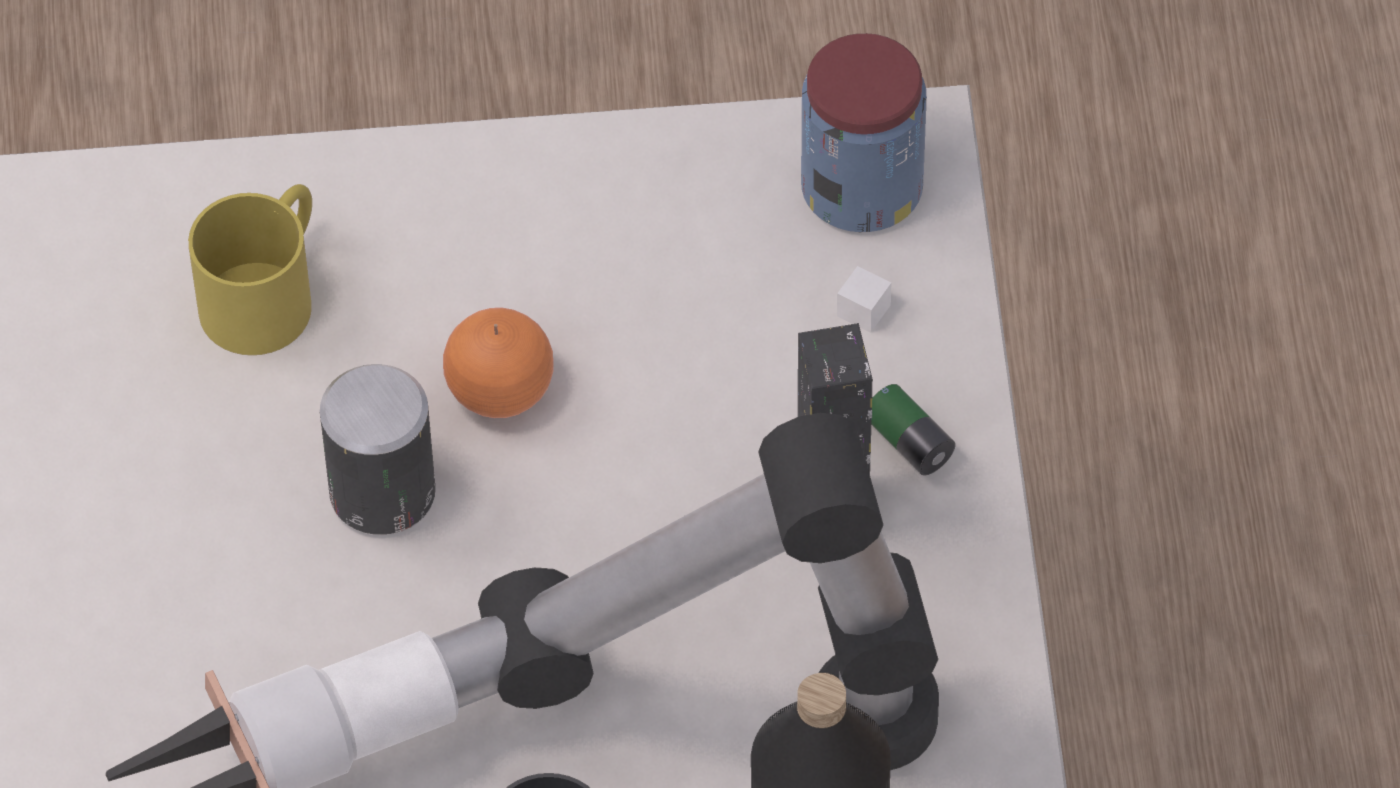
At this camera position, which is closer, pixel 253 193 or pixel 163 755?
pixel 163 755

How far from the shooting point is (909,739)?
373.5 cm

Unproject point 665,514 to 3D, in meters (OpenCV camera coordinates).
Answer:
(-0.024, 0.084, 3.877)

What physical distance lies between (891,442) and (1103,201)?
111.1 cm

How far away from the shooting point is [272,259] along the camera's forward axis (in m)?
3.990

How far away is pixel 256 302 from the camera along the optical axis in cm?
390.4

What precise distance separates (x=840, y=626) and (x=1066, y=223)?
4.428ft

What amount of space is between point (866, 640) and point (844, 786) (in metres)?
0.195

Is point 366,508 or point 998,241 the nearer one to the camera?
point 366,508

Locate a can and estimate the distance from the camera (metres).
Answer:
[378, 449], 3.780 metres

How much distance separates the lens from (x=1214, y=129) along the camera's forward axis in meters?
5.002

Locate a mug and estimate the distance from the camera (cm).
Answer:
(252,270), 399.3 cm

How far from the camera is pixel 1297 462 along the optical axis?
4801mm

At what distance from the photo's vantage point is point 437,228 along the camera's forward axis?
13.180 ft

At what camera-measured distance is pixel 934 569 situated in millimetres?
3850

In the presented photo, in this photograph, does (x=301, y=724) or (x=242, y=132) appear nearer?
(x=301, y=724)

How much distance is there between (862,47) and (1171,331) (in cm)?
100.3

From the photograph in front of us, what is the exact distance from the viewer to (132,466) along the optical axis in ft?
12.809

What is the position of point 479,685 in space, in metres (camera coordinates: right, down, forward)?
(-0.147, 0.194, 3.709)
